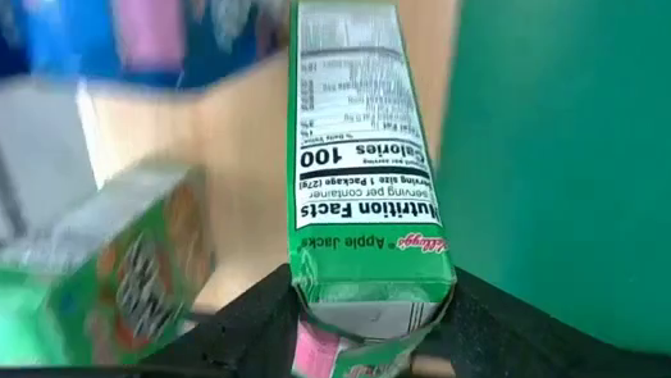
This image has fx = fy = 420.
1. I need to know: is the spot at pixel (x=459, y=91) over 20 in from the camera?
No
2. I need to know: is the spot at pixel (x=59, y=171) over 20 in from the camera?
Yes
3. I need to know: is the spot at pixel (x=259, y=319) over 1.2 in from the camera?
Yes
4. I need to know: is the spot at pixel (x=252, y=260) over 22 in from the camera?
No
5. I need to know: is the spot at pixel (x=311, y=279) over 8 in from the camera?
No
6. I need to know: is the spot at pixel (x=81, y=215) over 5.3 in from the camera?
Yes
